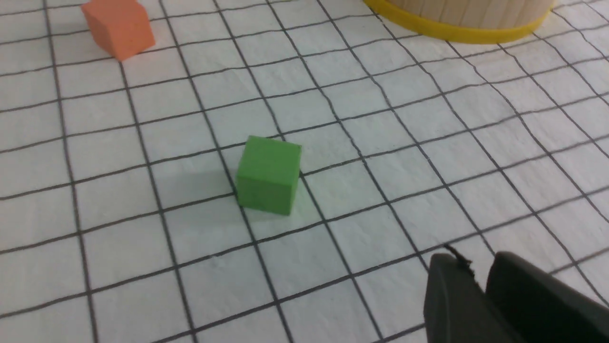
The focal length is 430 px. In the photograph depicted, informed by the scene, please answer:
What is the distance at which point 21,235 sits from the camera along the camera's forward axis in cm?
25.7

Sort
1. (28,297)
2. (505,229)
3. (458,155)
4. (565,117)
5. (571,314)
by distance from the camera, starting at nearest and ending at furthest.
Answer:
(571,314), (28,297), (505,229), (458,155), (565,117)

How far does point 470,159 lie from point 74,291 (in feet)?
0.93

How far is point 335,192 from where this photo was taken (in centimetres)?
30.2

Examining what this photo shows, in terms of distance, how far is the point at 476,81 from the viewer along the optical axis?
1.293 ft

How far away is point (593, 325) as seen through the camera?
0.279ft

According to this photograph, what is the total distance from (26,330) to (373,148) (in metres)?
0.25

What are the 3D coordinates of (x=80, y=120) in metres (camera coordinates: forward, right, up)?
(0.316, -0.166, 0.042)

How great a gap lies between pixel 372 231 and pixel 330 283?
4.8 centimetres

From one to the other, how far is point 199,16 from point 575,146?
13.81 inches

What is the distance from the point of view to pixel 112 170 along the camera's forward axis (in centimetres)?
29.3

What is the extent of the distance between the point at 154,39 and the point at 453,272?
0.34 metres

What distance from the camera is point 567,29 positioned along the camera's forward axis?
0.46 m

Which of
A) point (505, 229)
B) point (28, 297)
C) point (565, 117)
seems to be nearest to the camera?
point (28, 297)

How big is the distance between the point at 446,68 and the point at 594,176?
152mm

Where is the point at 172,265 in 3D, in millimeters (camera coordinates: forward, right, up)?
(256, -80, -53)

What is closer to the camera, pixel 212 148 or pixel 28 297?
pixel 28 297

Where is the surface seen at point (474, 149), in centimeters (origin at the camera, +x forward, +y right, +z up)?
(34.1, 13.2, 2.2)

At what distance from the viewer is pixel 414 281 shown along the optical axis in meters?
0.27

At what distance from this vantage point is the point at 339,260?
269 millimetres

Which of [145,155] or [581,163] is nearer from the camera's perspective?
[145,155]

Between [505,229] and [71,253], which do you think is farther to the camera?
[505,229]

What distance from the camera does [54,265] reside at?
0.814 feet
